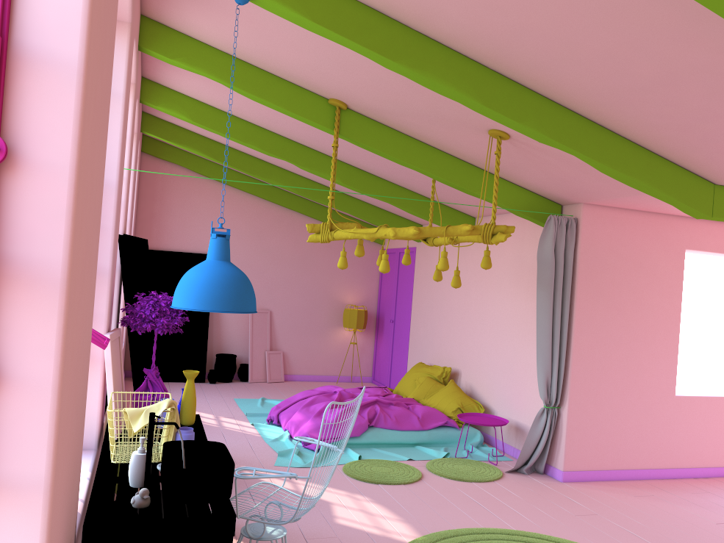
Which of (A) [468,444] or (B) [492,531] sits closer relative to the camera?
(B) [492,531]

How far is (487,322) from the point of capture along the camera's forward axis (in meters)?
8.50

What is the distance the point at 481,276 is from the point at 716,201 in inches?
149

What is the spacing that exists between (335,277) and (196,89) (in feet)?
18.0

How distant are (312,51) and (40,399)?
412 centimetres

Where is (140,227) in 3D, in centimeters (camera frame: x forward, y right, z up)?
(1115, -377, 75)

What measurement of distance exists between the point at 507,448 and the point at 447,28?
17.3 feet

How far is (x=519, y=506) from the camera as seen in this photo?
19.4 feet

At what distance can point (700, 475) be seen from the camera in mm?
7356

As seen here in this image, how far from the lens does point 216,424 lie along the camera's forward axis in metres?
8.21

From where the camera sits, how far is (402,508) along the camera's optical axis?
222 inches

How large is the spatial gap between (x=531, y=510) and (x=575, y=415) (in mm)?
1380

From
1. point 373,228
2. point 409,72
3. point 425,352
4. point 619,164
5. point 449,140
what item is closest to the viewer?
point 409,72

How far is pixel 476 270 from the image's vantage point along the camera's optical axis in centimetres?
890

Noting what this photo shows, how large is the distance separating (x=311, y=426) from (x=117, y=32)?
15.6ft

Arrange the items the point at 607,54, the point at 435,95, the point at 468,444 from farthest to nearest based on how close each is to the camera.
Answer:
the point at 468,444 → the point at 435,95 → the point at 607,54

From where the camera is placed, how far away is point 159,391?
4.65m

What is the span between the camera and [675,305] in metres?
7.23

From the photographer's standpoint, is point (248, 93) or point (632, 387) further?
point (632, 387)

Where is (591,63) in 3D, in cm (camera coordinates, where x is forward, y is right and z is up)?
(406, 143, 130)

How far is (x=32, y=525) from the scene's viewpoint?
5.93 feet

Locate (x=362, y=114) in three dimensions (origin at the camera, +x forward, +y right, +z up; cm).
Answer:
(641, 1, 154)

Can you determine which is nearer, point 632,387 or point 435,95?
point 435,95
